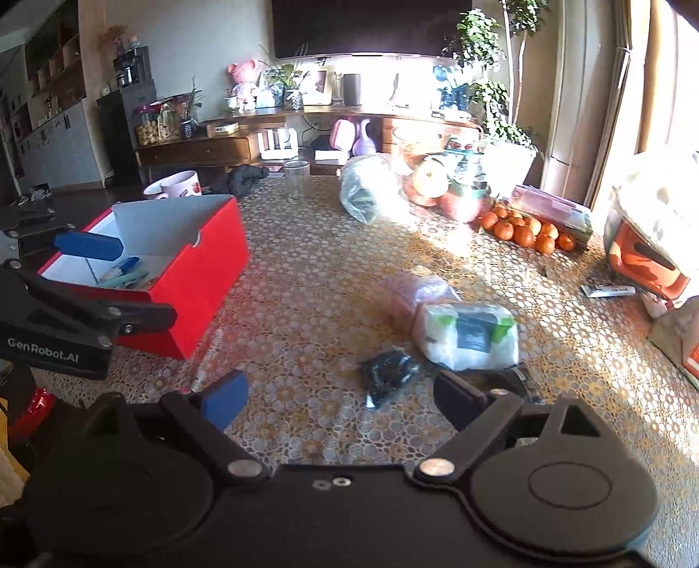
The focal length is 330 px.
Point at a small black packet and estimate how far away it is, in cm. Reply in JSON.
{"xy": [389, 376], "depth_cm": 29.8}
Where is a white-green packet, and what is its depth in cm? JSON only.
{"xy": [470, 337], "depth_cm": 31.7}
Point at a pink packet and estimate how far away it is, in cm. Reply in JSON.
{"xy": [415, 289], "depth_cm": 35.4}
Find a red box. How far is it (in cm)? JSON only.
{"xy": [192, 280], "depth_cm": 34.5}
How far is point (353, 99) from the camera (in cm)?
168.0
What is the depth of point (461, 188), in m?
0.520
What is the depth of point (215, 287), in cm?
39.9
